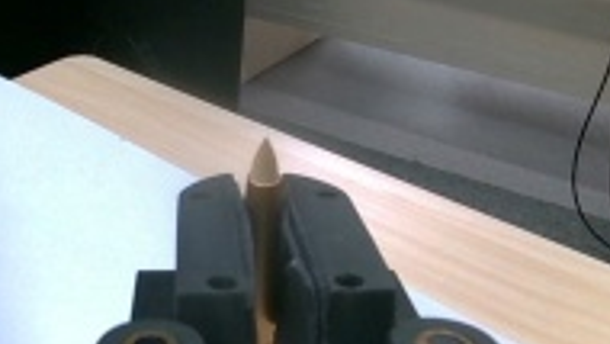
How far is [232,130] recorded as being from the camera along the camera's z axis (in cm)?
50.4

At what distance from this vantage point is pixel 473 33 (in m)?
1.467

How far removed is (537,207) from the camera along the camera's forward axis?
1.574m

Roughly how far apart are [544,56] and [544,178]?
0.309m

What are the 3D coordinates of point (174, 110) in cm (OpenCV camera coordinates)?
(-10.1, -4.7, 52.9)

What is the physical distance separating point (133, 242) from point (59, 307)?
0.056 metres

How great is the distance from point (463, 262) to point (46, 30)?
121.0 cm

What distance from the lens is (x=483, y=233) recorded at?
41.1cm

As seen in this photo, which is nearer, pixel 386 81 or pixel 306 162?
pixel 306 162

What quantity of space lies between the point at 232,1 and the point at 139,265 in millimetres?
1029

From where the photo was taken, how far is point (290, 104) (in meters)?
1.902

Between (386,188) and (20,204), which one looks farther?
(386,188)

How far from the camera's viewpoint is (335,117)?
6.007ft

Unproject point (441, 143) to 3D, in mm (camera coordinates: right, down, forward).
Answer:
(316, -68, 1730)

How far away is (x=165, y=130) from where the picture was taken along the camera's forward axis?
0.504 metres

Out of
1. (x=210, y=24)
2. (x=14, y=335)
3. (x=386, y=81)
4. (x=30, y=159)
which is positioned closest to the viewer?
(x=14, y=335)

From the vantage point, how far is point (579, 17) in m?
1.339
